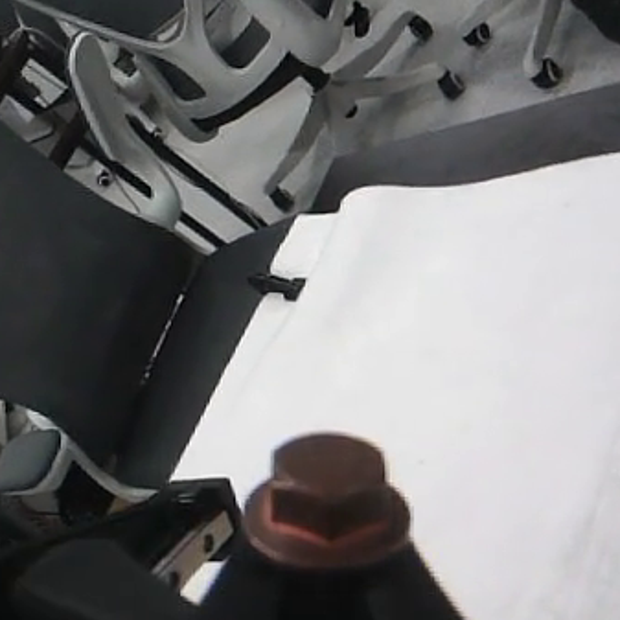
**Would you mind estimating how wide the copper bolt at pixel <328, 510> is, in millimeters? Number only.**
18

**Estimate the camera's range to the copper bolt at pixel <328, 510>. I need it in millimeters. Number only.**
101

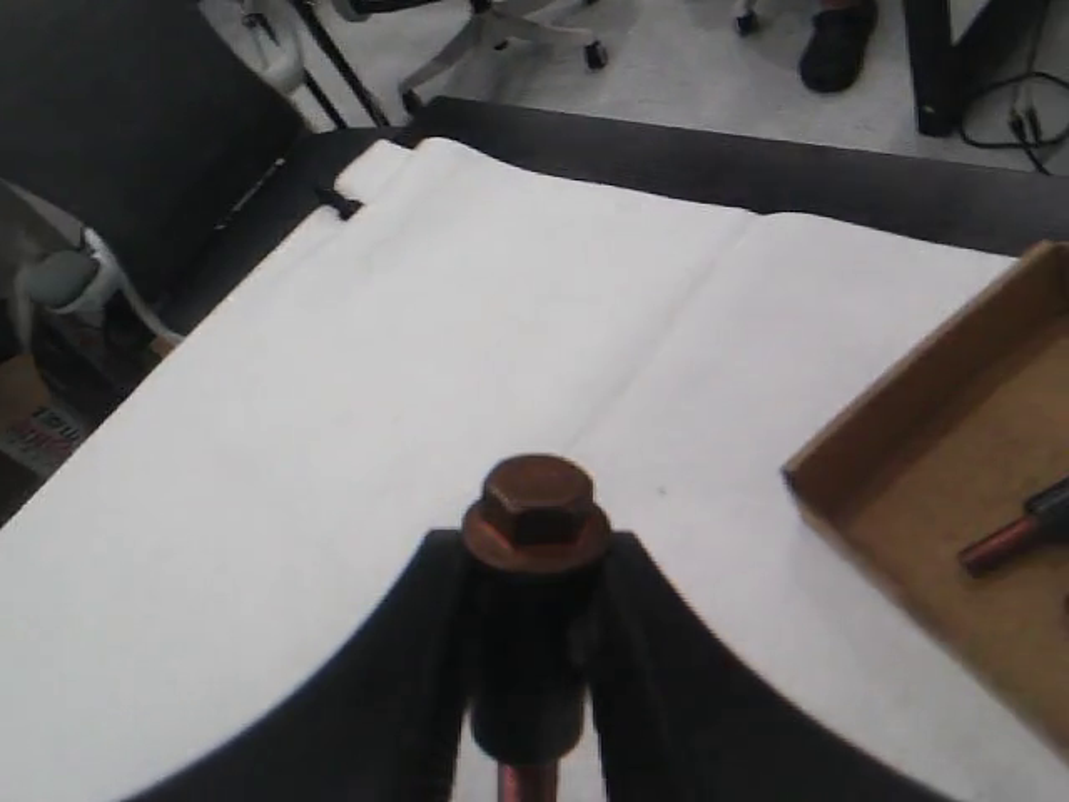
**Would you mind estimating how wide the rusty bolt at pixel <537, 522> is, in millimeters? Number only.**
19

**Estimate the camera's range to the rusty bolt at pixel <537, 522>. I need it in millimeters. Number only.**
107

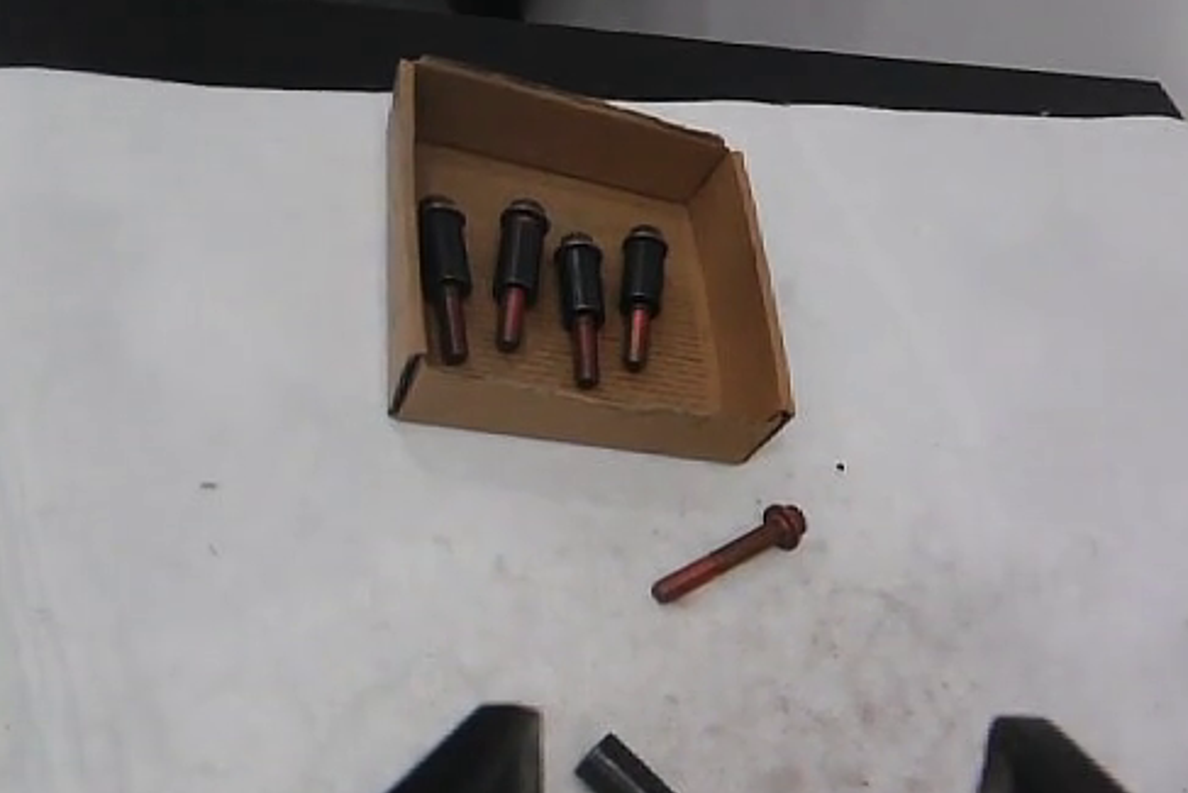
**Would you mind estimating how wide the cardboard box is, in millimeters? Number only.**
157

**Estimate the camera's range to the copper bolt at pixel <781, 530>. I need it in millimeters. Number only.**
486

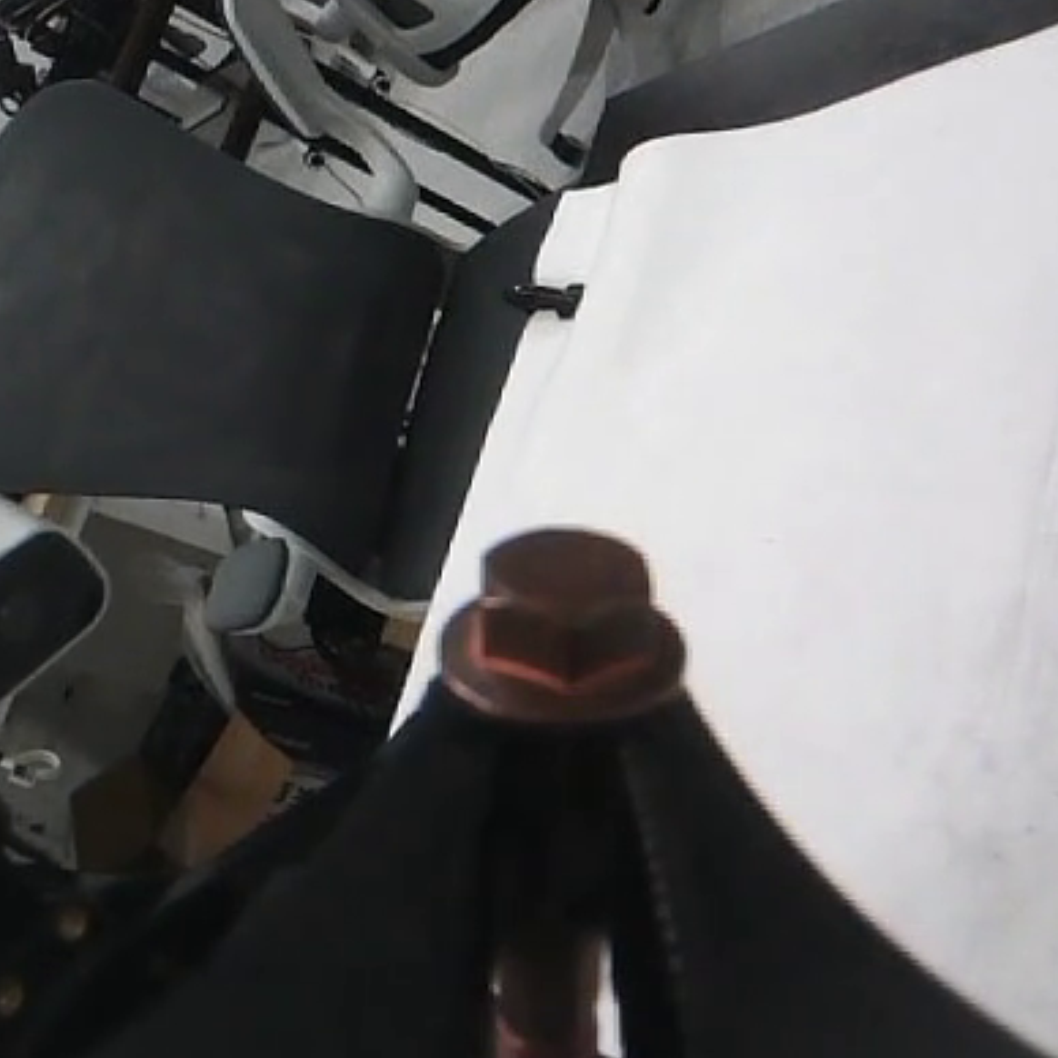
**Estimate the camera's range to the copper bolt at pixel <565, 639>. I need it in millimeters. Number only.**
101

